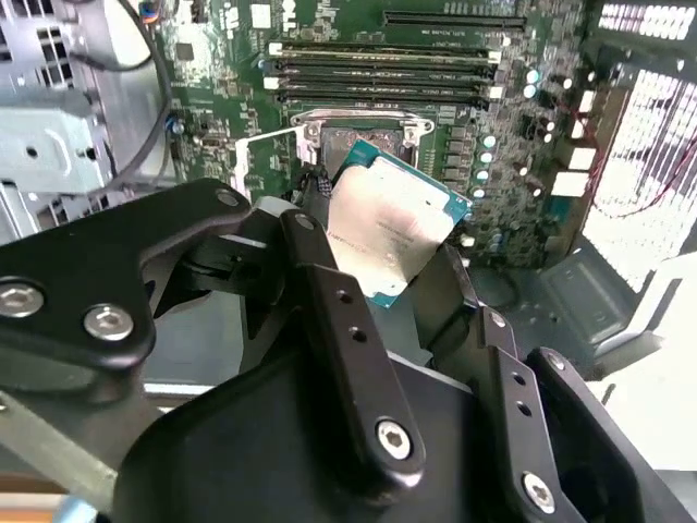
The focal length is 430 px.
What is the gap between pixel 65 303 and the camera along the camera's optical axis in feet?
0.203

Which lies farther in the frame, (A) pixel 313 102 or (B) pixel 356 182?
(A) pixel 313 102

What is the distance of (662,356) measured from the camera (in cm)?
23.0

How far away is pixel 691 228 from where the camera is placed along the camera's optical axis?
0.660 ft

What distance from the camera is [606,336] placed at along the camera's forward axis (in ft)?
0.807

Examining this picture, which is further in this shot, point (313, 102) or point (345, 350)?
point (313, 102)

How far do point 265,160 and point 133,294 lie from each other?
27.3 centimetres

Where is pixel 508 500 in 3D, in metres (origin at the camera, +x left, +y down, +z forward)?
(-0.024, 0.037, 0.064)

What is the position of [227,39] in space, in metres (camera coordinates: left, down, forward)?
(0.080, -0.145, 0.284)

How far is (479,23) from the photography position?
0.275 meters

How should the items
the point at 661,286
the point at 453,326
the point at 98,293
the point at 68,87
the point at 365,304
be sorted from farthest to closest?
1. the point at 68,87
2. the point at 661,286
3. the point at 453,326
4. the point at 365,304
5. the point at 98,293

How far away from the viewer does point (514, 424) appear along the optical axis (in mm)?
79

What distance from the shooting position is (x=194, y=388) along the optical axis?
9.60 inches

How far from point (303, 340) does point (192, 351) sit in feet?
0.699

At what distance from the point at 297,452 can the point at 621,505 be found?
64 mm

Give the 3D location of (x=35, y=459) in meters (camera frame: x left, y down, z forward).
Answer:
(0.043, 0.028, 0.059)

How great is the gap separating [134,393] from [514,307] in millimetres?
310

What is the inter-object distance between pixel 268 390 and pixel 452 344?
6.8 centimetres

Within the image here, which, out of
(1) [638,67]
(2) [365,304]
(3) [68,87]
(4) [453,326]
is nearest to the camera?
(2) [365,304]

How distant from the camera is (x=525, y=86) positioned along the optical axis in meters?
0.295

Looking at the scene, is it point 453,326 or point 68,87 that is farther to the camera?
point 68,87

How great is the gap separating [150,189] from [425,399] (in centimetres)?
34.2

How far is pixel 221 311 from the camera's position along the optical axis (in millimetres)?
317
